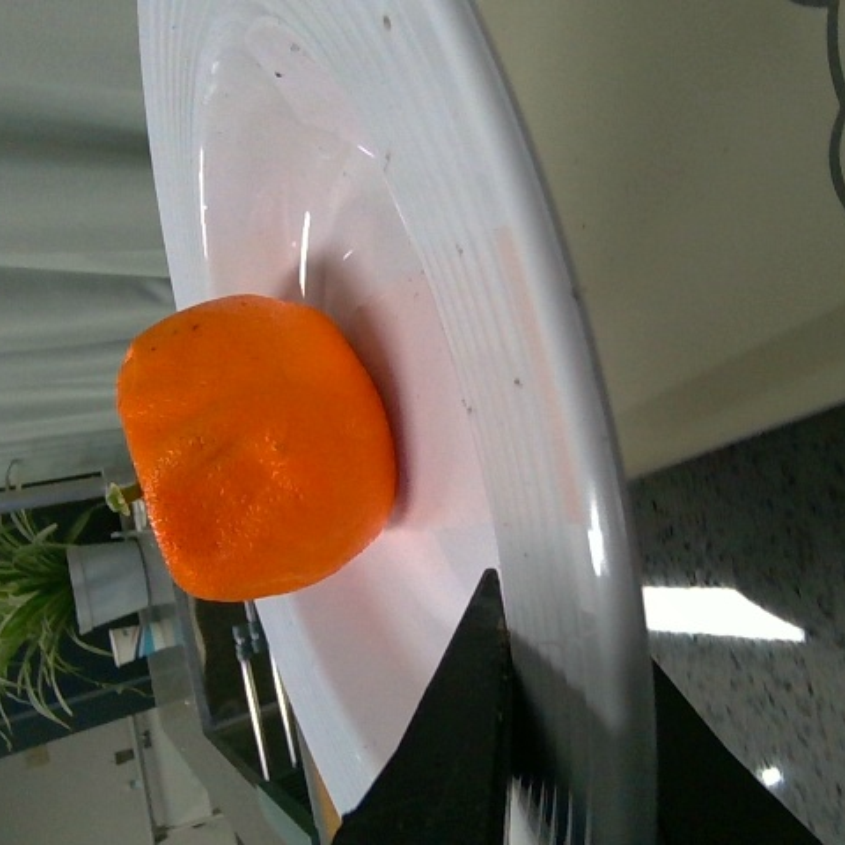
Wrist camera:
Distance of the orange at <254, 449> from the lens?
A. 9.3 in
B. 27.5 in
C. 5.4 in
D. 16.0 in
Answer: C
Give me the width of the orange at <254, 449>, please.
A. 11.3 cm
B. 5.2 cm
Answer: B
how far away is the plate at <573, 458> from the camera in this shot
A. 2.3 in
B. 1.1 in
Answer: A
